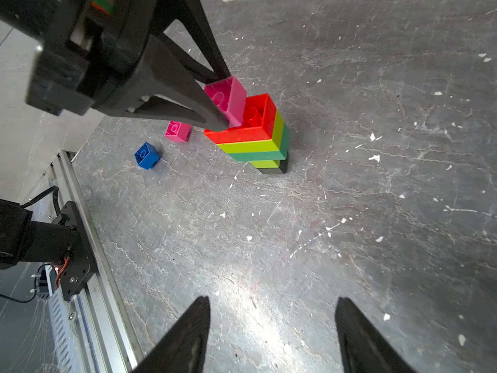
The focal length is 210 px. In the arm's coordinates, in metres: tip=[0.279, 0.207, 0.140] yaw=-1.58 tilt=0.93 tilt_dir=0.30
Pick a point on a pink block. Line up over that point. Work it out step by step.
Pink block: pixel (227, 94)
Spot straight below the gripper: (327, 293)
Error right in the picture: about -0.044 m
Error up in the picture: about 0.137 m
Picture right, in the arm's axes = (cos(yaw), sin(yaw)) = (cos(-1.58), sin(-1.58)) = (-0.009, -1.000)
Picture up, in the arm's axes = (-sin(yaw), cos(yaw)) = (1.000, -0.009)
Move = error right * picture right + error up * picture up = -0.044 * (-0.009, -1.000) + 0.137 * (1.000, -0.009) = (0.137, 0.043) m
Target = tip + move = (0.279, 0.207) + (0.137, 0.043) = (0.416, 0.250) m
Length of the move = sqrt(0.137^2 + 0.043^2) = 0.144 m
Lined up before moving (within 0.02 m)? 0.144 >= 0.02, so no
